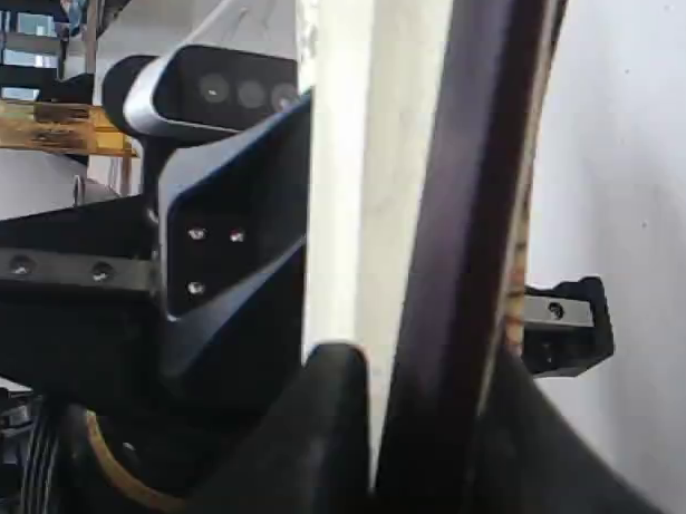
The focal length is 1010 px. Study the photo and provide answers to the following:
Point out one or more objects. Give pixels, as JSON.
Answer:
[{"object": "dark strip", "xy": [466, 163]}]

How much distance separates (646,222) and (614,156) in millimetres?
26

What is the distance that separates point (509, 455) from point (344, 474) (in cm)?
1.4

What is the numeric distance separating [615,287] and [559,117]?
0.064 meters

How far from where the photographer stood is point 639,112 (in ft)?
0.949

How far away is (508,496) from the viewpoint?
8.2 centimetres

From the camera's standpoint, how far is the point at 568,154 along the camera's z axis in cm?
32.6

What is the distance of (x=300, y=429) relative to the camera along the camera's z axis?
9.3 cm

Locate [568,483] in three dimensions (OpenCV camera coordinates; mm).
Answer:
(18, 18, 82)

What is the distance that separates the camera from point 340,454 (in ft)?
0.298

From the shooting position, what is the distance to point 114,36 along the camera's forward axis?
5.861 feet

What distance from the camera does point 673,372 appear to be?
0.913 feet

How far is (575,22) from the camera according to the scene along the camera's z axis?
322 mm

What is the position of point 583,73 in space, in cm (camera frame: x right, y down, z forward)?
(7.7, -5.9, 31.6)
